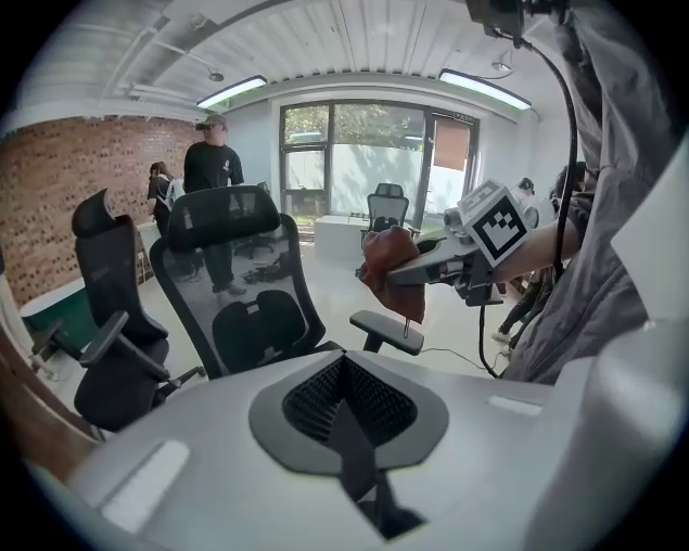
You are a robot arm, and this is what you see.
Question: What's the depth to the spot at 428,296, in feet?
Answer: ~5.7 feet

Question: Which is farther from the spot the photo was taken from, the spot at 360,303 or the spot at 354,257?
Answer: the spot at 354,257

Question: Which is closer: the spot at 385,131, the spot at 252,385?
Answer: the spot at 252,385

